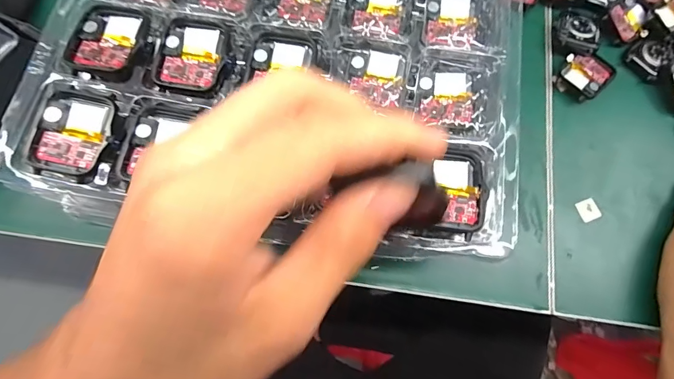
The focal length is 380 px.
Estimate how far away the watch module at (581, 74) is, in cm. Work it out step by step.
Opposite edges: (564, 59), (607, 84)
True size ≈ 4.2 cm
Apparent size = √((607 - 564)² + (84 - 59)²) = 50 px
Distance from the camera = focal length · true size / apparent size = 380 · 4.2 / 50 = 31.9 cm
